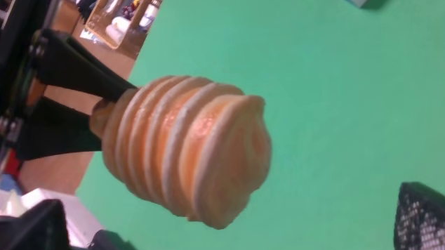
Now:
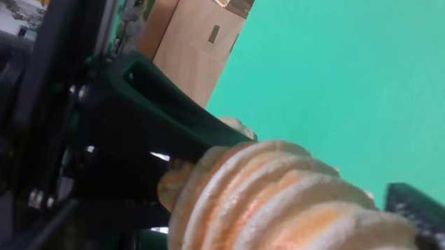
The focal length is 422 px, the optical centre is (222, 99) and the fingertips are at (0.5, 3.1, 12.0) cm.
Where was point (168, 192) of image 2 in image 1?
[98, 121]
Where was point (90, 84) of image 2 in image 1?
[44, 43]
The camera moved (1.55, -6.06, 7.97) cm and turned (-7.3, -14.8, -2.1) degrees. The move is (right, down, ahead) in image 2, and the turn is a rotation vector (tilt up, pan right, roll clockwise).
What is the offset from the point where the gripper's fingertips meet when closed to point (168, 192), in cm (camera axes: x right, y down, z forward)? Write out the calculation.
Match in image 1: (98, 121)
Lens distortion: small
Corrected for the turn = (98, 121) rotated by (7.3, 14.8, 2.1) degrees = (211, 65)
Shift in y = 65 − 192 = -127 px
Pixels from centre = 65 − 99 = -34 px
Depth = (focal length × move down − pixels from centre × move ahead) ÷ shift = (422 × (-6.06) − (-34) × 7.97) ÷ (-127) = (-2557.32 − (-270.98)) ÷ (-127) = -2286.34 ÷ (-127) = 18.0 cm
Right of the camera = (x − centre x) × depth ÷ focal length = (168 − 222) × 18.0 ÷ 422 = -2.3 cm
Down from the camera = (y − centre y) × depth ÷ focal length = (192 − 99) × 18.0 ÷ 422 = 4.0 cm
Offset = (right, down, depth) − fingertips = (-2.3, 4.0, 18.0) − (0.5, 3.1, 12.0) = (-2.8, 0.9, 6.0) cm
Would the fingertips close on that exact spot? no
